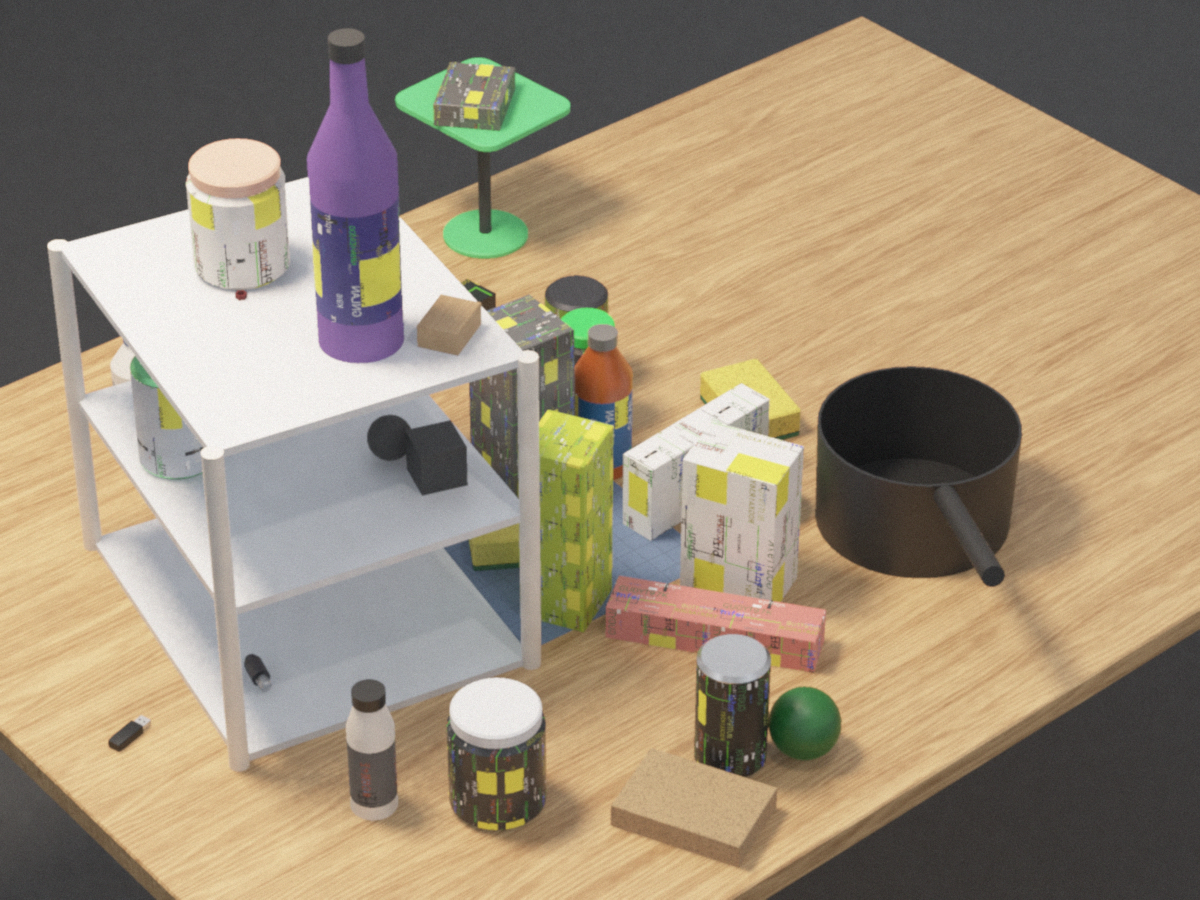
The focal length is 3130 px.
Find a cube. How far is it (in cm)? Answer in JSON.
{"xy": [436, 457], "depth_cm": 283.5}
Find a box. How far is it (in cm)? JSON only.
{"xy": [694, 807], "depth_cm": 274.8}
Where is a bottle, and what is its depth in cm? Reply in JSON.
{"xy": [371, 752], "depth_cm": 272.2}
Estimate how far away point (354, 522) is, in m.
2.823
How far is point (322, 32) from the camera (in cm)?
538.1
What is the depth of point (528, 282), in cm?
346.5
